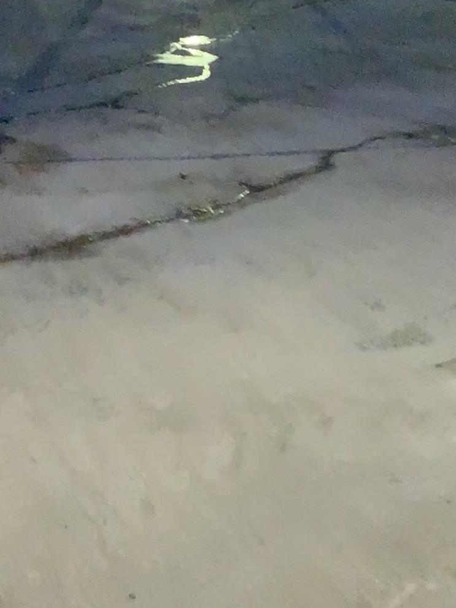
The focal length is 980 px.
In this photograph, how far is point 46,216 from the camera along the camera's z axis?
3857 millimetres

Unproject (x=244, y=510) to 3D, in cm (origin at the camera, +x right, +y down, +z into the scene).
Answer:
(4, 47, 224)

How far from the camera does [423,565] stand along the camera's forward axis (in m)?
2.05

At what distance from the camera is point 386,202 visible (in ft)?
13.0

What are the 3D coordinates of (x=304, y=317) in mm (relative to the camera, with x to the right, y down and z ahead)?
(241, 42, 3080)

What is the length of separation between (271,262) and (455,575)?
1640 millimetres

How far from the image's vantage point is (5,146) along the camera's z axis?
4613mm

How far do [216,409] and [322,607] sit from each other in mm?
787

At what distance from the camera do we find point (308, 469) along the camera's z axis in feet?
7.80

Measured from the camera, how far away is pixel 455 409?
101 inches

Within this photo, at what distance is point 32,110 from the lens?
196 inches

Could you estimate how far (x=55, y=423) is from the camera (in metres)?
2.58

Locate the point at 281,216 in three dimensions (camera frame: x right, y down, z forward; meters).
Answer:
(0.21, -0.35, 3.85)

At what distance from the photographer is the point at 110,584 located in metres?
2.04
